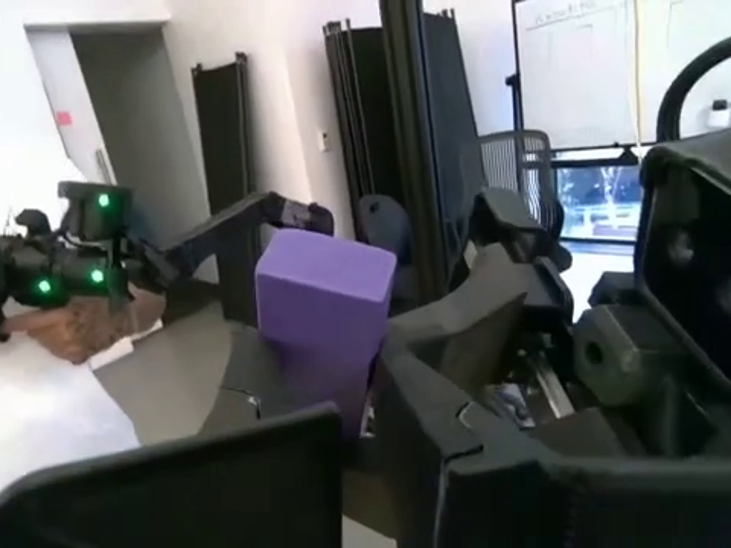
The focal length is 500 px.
What's the range from the camera to the point at (23, 66)? Tell me briefly.
275.1 cm.
Let me know the depth of the point at (178, 114). Answer in a sentence.
It's 355.8 cm away.
Find the distance between the point at (667, 282) and the point at (559, 149). Tell me briefly.
Close to 319.0 cm.
Please determine how far apart the point at (178, 114) and the point at (654, 232) are. Tell me briefly.
Estimated: 389.7 cm.
between the point at (343, 280) and the point at (667, 282) which is further from camera
Answer in a sentence.
The point at (667, 282) is farther.
Could you figure out which of the point at (559, 149) and the point at (654, 232) is farther away? Tell me briefly.
Looks like the point at (559, 149).
